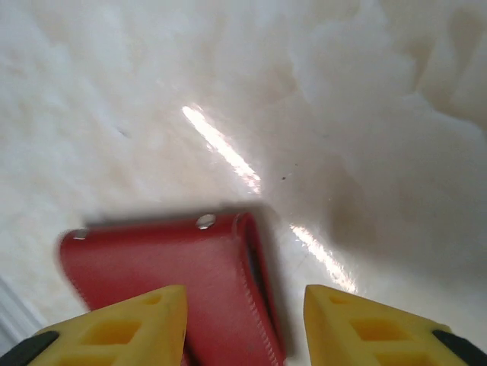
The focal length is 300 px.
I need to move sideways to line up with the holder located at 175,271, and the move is 1.1 in to the left.
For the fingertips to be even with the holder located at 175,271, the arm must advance 1.1 in.
